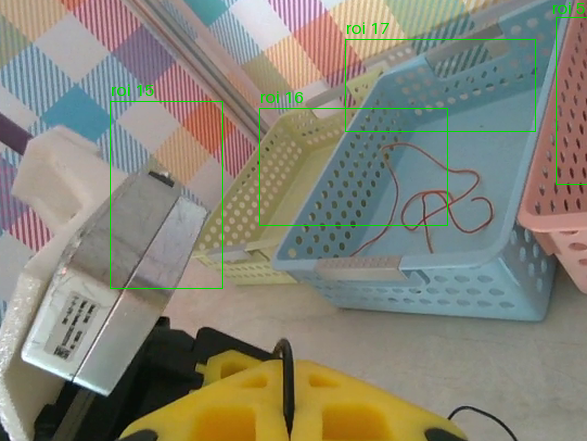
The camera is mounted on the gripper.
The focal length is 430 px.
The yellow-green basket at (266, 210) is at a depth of 25 in.
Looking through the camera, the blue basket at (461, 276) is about 10 in away.
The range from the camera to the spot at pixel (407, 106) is 21 in.
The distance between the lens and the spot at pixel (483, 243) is 14 in.
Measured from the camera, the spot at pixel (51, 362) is 4 in away.
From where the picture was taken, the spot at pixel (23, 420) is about 5 in away.
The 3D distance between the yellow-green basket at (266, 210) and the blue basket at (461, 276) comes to 16 in.
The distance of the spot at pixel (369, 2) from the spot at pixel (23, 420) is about 22 in.
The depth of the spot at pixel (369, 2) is 21 in.
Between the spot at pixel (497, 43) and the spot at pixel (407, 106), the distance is 5 in.
